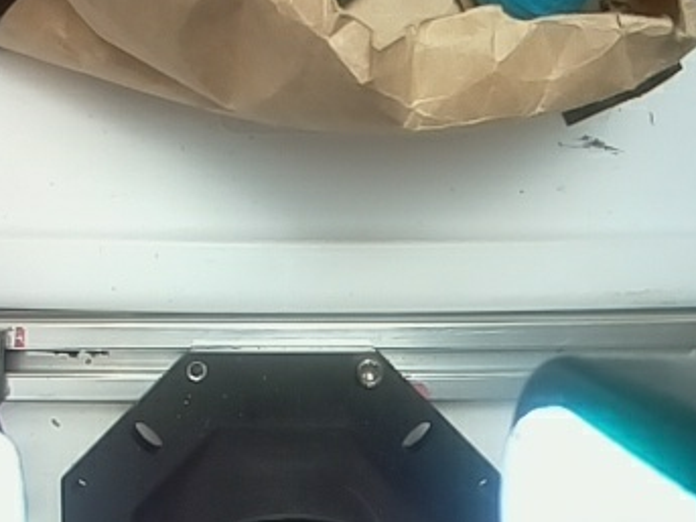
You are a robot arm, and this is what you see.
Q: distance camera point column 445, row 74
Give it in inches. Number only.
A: 5.4
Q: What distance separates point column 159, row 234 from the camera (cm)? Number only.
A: 23.8
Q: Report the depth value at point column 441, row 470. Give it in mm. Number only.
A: 233
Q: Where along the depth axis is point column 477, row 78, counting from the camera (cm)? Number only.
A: 14.2
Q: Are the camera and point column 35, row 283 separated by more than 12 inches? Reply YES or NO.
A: NO.
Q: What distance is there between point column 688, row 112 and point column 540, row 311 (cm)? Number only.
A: 9.5
